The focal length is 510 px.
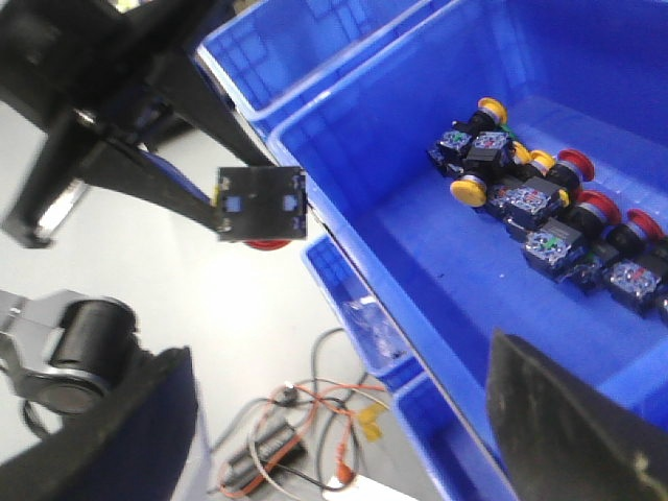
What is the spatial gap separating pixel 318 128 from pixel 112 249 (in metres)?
1.944

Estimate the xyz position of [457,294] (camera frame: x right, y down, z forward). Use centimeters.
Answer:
(12.3, 5.5, 50.1)

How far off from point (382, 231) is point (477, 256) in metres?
0.124

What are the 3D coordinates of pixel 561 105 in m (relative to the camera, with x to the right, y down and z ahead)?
(0.268, -0.155, 0.604)

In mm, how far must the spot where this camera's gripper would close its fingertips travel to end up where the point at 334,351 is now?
1389

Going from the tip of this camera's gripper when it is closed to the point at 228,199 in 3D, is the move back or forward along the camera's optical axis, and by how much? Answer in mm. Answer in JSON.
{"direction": "forward", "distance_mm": 83}

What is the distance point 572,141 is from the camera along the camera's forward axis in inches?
22.16

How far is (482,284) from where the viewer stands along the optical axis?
49.7 cm

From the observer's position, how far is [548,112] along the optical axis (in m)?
0.609

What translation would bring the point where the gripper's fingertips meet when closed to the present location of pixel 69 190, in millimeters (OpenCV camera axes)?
(-120, -54, 116)

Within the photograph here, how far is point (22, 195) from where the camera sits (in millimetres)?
235

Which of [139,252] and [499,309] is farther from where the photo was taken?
[139,252]

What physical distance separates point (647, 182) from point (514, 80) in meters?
0.213

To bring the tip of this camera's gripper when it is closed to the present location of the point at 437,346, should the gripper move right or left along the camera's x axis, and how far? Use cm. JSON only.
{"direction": "right", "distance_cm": 5.6}

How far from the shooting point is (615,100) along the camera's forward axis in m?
0.520

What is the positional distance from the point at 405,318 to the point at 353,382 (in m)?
1.129

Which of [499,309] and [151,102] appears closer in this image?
[151,102]

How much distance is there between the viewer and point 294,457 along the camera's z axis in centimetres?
127.4

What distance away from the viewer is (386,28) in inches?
23.48

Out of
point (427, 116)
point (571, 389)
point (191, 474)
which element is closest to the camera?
point (571, 389)

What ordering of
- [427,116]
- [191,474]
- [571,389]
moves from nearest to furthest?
[571,389] → [191,474] → [427,116]

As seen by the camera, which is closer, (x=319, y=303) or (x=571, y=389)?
(x=571, y=389)

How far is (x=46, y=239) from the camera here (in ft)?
0.807

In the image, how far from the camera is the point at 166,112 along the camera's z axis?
0.828 feet

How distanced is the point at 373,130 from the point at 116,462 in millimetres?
539

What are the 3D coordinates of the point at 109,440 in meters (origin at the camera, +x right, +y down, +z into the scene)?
(-0.033, 0.030, 0.078)
